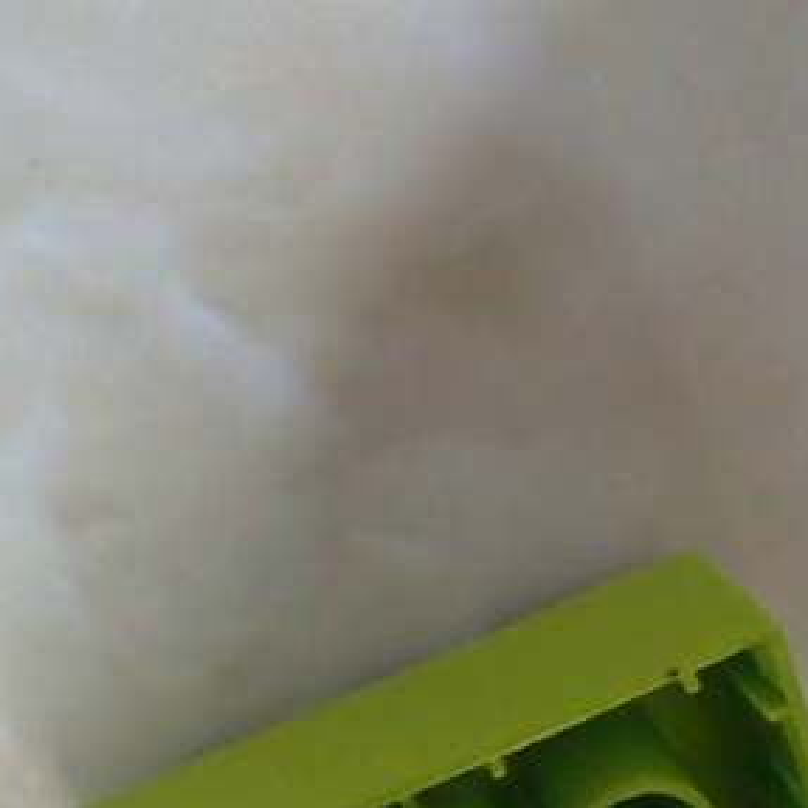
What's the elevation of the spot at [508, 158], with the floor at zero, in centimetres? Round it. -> It's 0cm up.
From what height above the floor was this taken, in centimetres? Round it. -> The camera is at 10cm.
